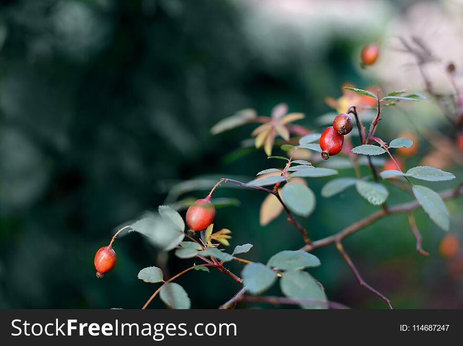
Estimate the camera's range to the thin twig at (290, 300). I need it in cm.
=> The camera is 25.4 cm from the thin twig at (290, 300).
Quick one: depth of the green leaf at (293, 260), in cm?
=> About 27.0 cm from the camera.
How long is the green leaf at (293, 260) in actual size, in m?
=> Maybe 0.023 m.
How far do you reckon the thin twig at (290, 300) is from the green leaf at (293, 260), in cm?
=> Roughly 2.2 cm in a straight line.
